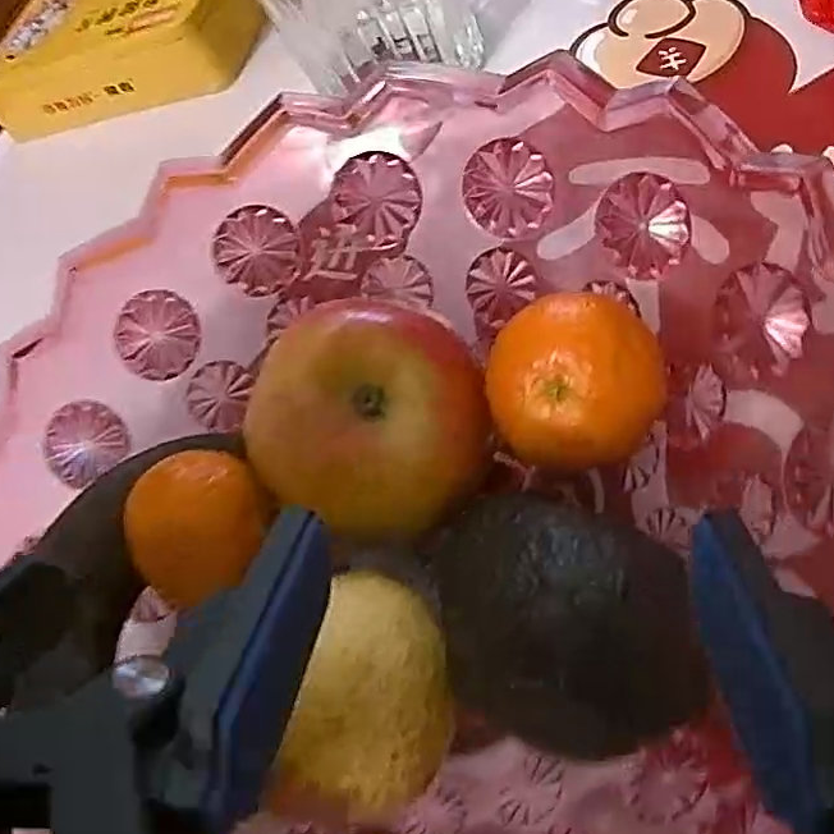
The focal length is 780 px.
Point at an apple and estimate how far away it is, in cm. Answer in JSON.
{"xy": [366, 424], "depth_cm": 18.8}
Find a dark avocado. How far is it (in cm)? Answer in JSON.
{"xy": [566, 614], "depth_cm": 14.9}
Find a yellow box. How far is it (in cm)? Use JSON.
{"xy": [154, 26], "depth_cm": 34.0}
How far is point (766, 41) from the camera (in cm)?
29.5
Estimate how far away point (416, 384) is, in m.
0.192
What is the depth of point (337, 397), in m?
0.189
